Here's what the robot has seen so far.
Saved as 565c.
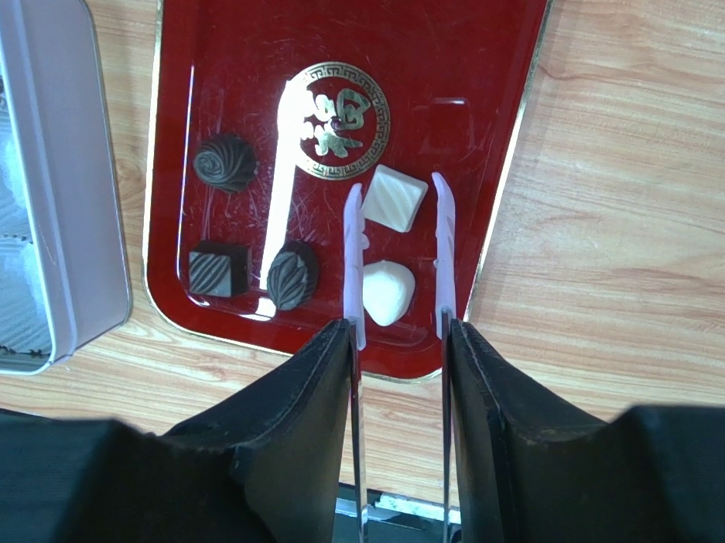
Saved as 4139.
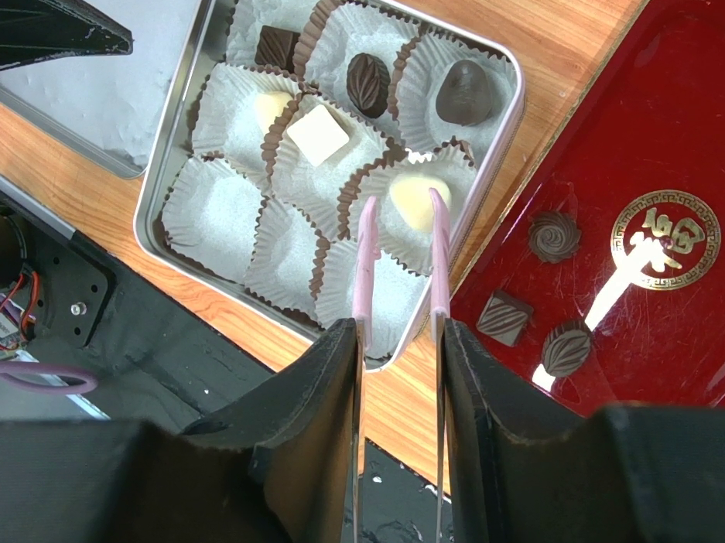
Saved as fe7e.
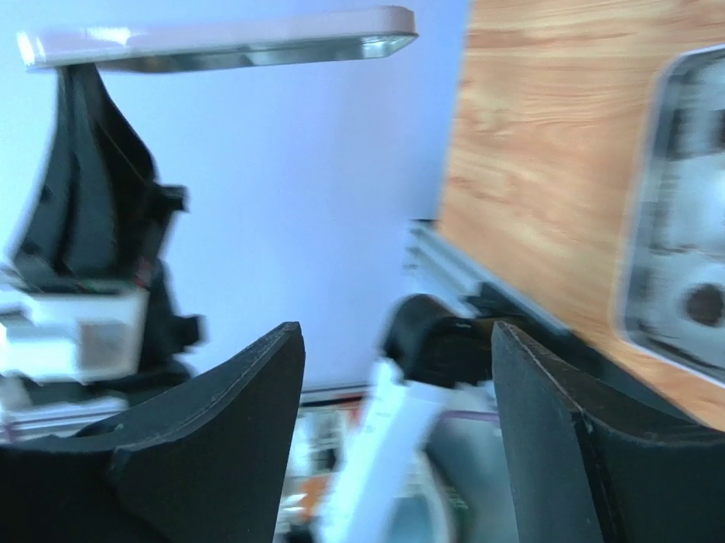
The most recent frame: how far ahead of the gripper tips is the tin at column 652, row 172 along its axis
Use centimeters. 18.2 centimeters
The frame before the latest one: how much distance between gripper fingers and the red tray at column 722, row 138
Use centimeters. 22.3 centimeters
